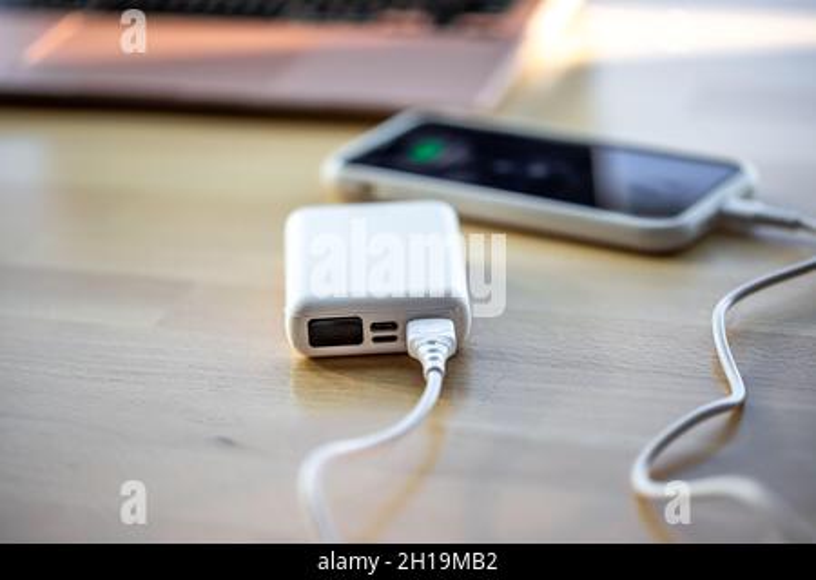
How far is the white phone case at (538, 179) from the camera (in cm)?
71.4
